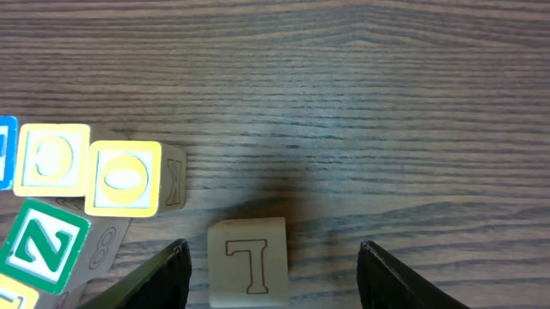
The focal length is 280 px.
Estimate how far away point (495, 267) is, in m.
0.128
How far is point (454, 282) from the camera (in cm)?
12.8
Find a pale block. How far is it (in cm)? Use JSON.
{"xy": [20, 296], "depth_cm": 10.6}
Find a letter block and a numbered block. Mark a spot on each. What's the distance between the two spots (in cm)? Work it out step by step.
Letter block: pixel (247, 241), depth: about 10.6 cm
Numbered block: pixel (54, 144), depth: about 11.2 cm
Offset across the image: about 8.7 cm
Depth offset = 11.2 - 10.6 = 0.6 cm
Total distance = sqrt(offset across the image^2 + depth offset^2) = sqrt(8.7^2 + 0.6^2) = 8.7 cm
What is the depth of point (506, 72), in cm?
13.8
